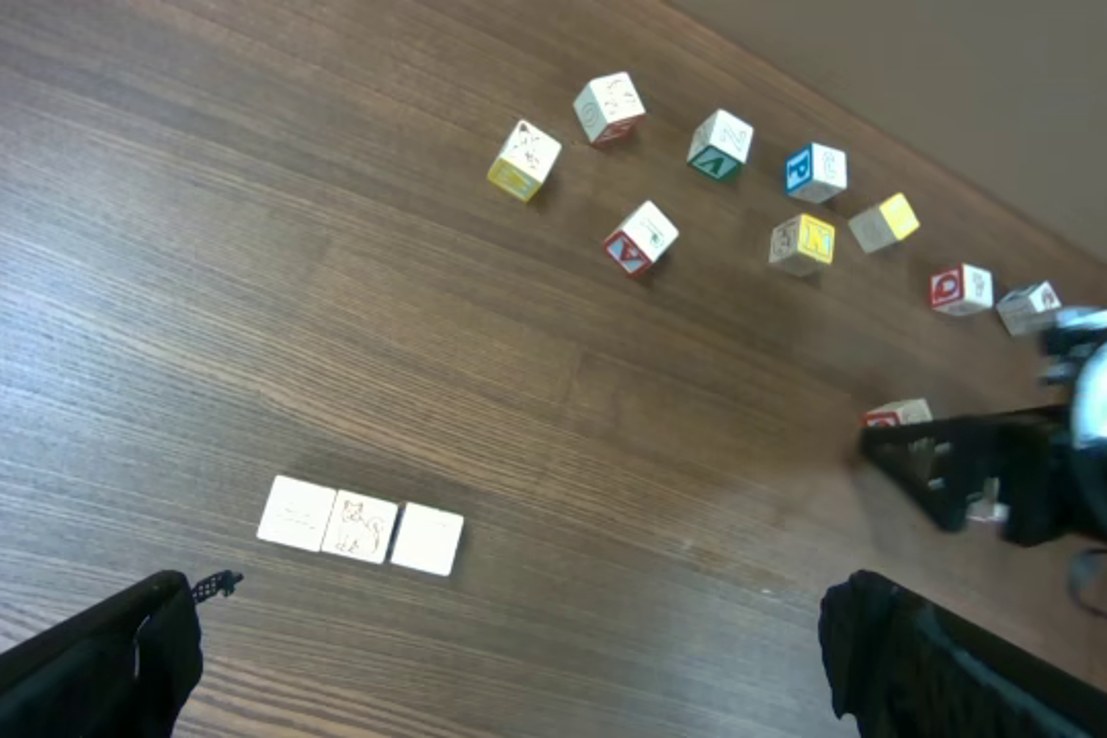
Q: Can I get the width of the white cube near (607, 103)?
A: Probably around 3.9 cm.
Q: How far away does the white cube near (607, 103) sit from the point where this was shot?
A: I'd estimate 41.8 cm.
